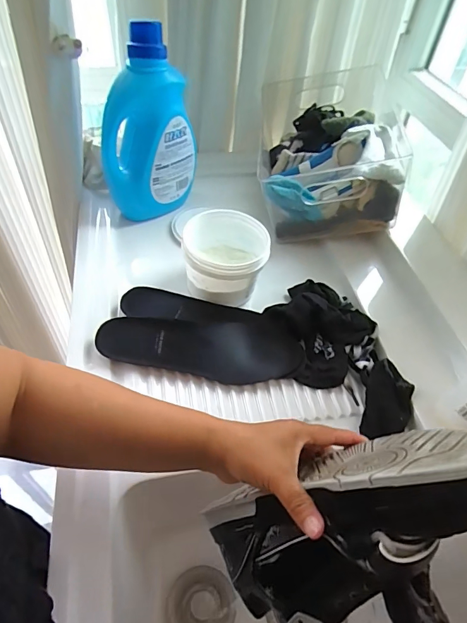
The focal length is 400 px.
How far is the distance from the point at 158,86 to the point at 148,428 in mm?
495

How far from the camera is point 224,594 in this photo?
52.0cm

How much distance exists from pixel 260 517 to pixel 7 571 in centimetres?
20.8

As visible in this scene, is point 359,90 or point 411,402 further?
point 359,90

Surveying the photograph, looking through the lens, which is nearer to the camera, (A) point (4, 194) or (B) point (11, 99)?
(B) point (11, 99)

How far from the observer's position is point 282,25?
2.363 feet

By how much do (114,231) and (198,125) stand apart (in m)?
0.285

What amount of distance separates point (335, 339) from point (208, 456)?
0.945ft

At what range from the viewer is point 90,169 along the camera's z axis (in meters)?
0.786

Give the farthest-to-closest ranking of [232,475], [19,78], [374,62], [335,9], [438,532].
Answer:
[374,62] → [335,9] → [19,78] → [232,475] → [438,532]

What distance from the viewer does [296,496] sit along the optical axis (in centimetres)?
32.4

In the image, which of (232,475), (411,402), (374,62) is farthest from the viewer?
(374,62)

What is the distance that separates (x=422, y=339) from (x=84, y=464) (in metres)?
0.627

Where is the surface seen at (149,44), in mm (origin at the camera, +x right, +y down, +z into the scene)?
(-119, -377, 573)

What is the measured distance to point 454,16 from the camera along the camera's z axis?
87.6 centimetres

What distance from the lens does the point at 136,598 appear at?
44.8cm

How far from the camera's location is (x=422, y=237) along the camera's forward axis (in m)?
0.759

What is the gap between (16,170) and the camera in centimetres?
72.2

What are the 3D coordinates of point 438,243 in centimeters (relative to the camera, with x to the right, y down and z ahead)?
(36.7, -12.0, 73.0)

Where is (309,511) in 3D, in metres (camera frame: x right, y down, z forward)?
(0.060, 0.158, 0.316)

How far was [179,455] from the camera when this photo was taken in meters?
0.362

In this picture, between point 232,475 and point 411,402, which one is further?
point 411,402

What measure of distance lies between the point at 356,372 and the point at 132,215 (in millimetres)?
493
